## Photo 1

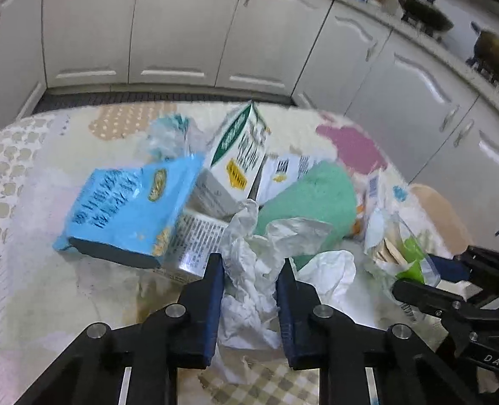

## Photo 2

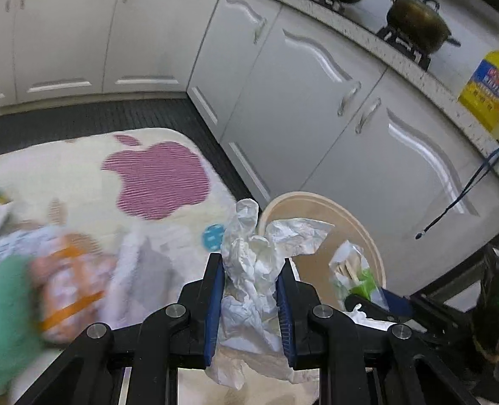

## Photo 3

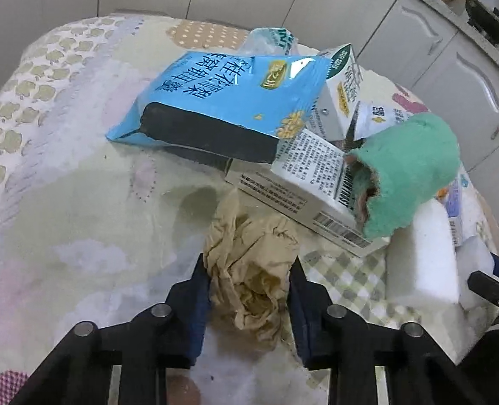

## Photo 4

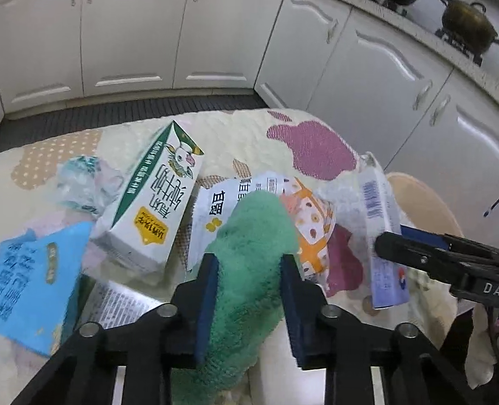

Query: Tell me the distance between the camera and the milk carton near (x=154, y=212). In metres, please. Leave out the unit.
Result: 0.171
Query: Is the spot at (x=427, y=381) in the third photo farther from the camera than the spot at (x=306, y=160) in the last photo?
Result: No
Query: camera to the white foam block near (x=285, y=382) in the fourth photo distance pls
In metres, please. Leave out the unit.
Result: 0.130
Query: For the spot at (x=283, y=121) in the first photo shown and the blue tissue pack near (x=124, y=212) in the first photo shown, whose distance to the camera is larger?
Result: spot at (x=283, y=121) in the first photo shown
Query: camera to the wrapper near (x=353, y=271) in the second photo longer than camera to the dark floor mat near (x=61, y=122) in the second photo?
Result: No
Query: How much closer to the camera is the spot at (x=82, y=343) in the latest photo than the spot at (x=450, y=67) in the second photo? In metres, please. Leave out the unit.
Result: 0.666
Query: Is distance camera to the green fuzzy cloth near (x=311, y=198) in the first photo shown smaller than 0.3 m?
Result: Yes
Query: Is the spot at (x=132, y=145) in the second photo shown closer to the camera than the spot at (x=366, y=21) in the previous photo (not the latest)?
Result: Yes
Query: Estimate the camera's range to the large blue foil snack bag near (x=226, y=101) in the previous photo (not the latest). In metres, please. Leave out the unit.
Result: 0.115
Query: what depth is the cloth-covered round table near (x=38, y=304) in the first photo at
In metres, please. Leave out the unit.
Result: 0.136
